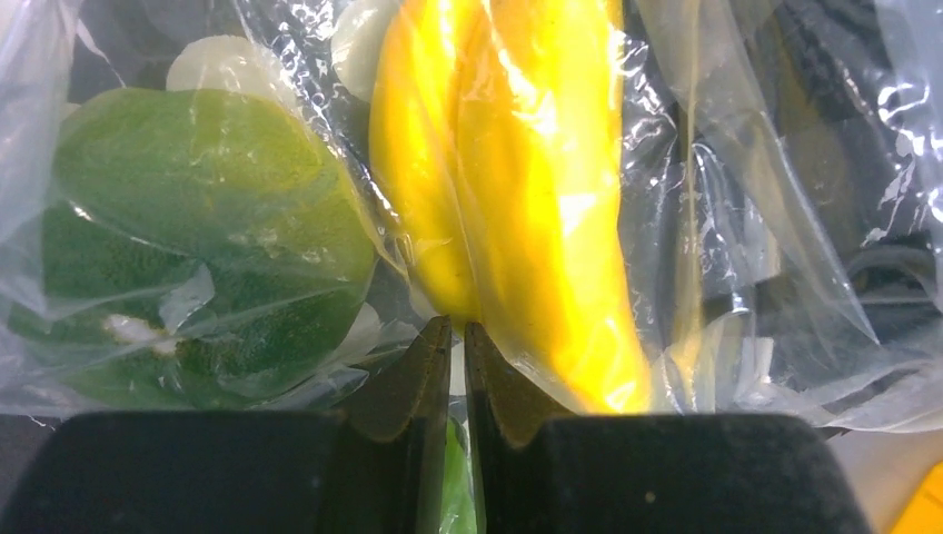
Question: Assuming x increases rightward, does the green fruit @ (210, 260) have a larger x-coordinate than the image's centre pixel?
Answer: no

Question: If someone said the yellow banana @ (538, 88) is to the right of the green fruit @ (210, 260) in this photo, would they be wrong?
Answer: no

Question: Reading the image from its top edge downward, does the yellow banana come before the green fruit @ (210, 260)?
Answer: yes

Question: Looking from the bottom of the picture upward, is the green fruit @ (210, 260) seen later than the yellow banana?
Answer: no

